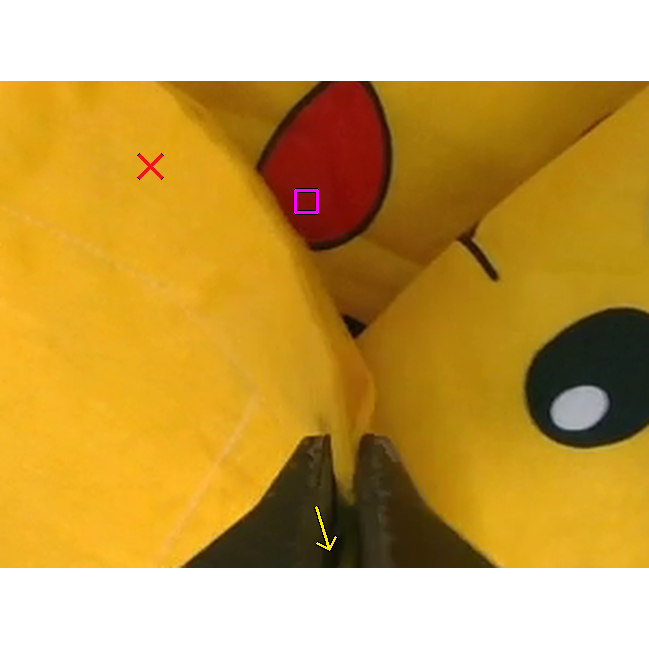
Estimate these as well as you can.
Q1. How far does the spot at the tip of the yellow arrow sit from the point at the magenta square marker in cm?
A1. 9.8

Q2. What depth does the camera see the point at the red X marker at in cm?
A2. 17.2

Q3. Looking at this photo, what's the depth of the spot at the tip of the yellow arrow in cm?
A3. 9.3

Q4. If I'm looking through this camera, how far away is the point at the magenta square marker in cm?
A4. 17.7

